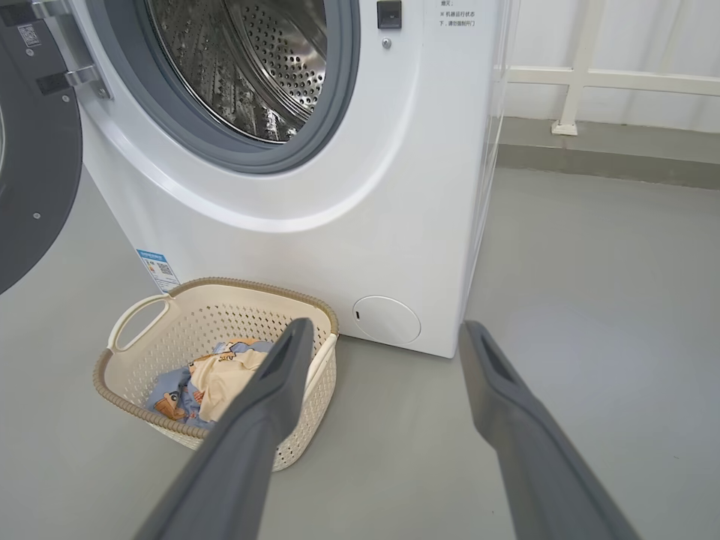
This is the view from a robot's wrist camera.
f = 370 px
Measure pixel (343, 42) to pixel (405, 26), straight line.
1) 116 mm 2) 59 mm
-> 2)
Work out whether pixel (343, 42) or pixel (75, 29) is the more distant one.
1) pixel (75, 29) 2) pixel (343, 42)
-> 1)
Is the gap between the camera and pixel (430, 306) smaller than 700 mm?
1) Yes 2) No
-> 1)
